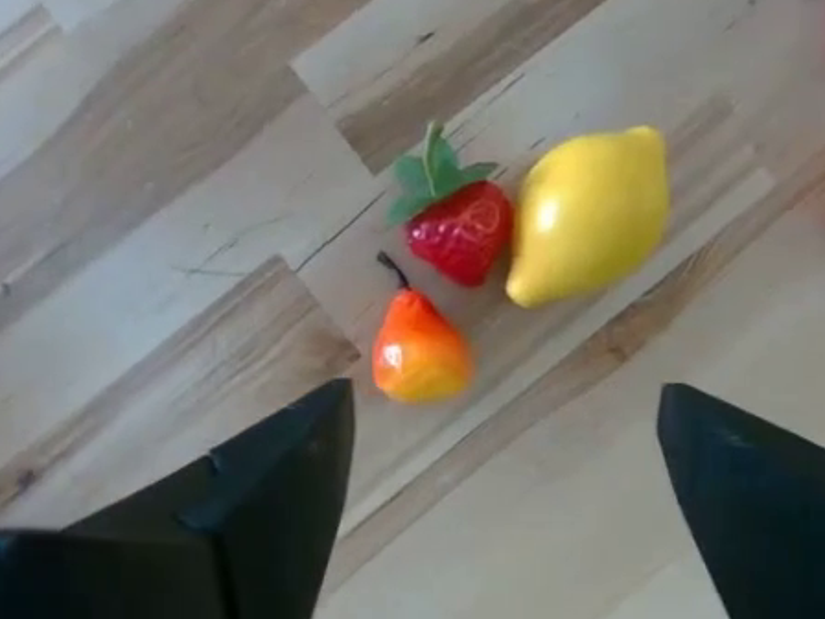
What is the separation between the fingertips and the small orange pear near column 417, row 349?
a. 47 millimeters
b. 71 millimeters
b
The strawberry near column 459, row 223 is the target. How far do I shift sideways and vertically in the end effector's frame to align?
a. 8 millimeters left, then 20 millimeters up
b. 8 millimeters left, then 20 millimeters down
a
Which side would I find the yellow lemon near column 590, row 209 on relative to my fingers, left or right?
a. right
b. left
a
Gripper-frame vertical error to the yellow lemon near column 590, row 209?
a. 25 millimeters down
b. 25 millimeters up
b
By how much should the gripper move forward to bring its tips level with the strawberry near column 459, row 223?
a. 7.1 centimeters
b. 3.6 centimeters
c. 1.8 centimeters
a
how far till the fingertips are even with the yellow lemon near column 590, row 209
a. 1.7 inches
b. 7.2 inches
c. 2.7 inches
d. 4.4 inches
c
